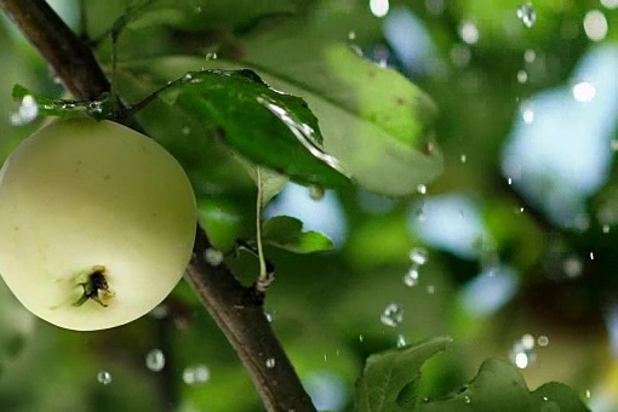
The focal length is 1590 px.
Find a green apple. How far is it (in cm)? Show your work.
Location: (90, 224)
Edge pixels: (73, 120), (109, 326)
Span in pixels = sqrt((109 - 73)^2 + (326 - 120)^2) = 209 px
Physical span: about 5.5 cm
Depth = focal length * physical span / span in pixels = 1590 * 5.5 / 209 = 41.8 cm
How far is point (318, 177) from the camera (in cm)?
40.1
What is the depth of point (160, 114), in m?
0.61
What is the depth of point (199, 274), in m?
0.48
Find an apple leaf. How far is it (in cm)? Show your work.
Location: (258, 122)
Edge pixels: (181, 79), (348, 178)
Span in pixels = sqrt((348 - 181)^2 + (178 - 79)^2) = 194 px
Physical span: about 5.0 cm
Depth = focal length * physical span / span in pixels = 1590 * 5.0 / 194 = 41.0 cm
